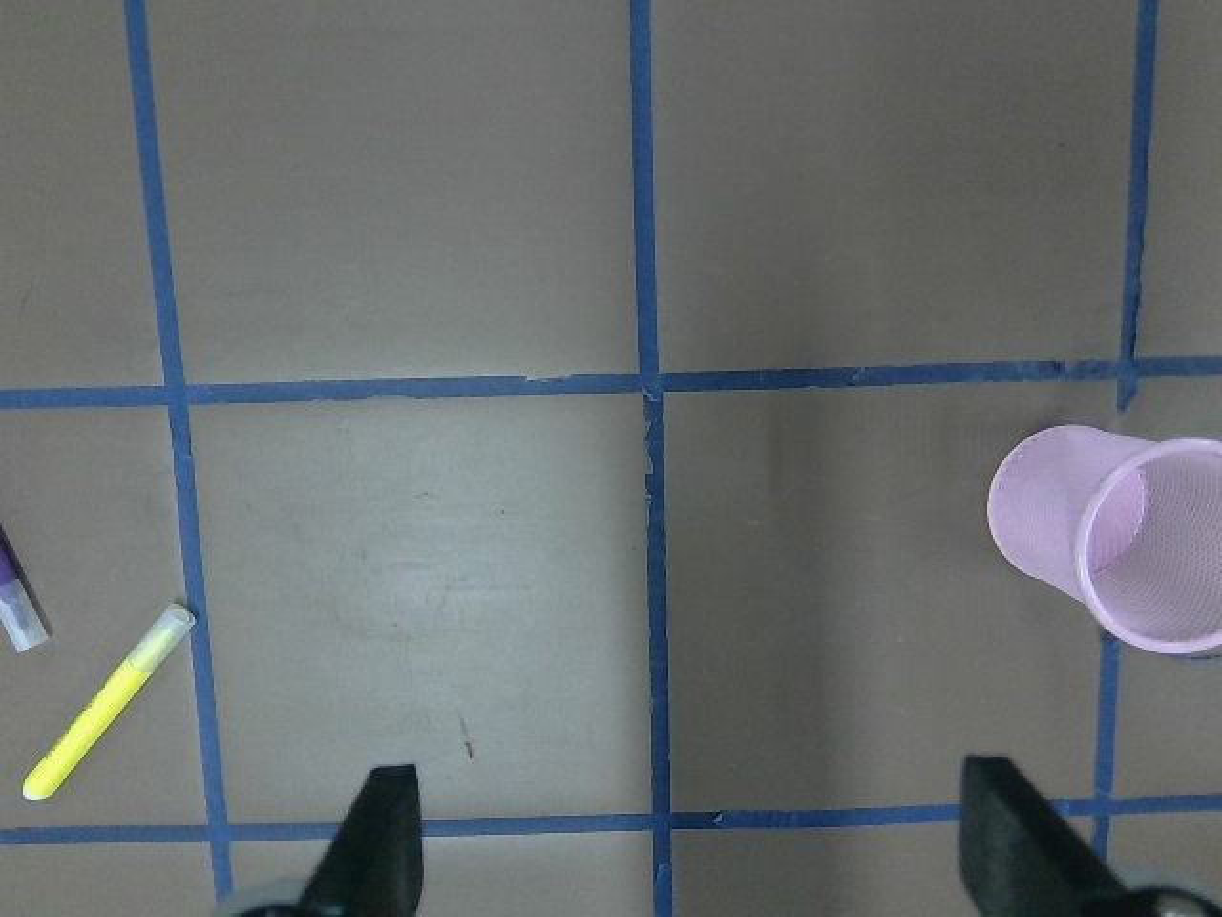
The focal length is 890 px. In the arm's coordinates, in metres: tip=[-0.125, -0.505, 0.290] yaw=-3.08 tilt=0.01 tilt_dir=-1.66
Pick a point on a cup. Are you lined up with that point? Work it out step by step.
Cup: pixel (1117, 541)
Going straight down, the gripper lands at: (644, 511)
Error right in the image ≈ 0.242 m
Error up in the image ≈ -0.021 m
Image right, in the arm's axes = (cos(yaw), sin(yaw)) = (cos(-3.08), sin(-3.08)) = (-0.998, -0.062)
Image up, in the arm's axes = (-sin(yaw), cos(yaw)) = (0.062, -0.998)
Move = error right * image right + error up * image up = 0.242 * (-0.998, -0.062) + (-0.021) * (0.062, -0.998) = (-0.243, 0.006) m
Goal = tip + move = (-0.125, -0.505) + (-0.243, 0.006) = (-0.368, -0.499) m
Length of the move = sqrt((-0.243)^2 + 0.006^2) = 0.243 m
Lined up (within 0.02 m)? 0.243 >= 0.02, so no
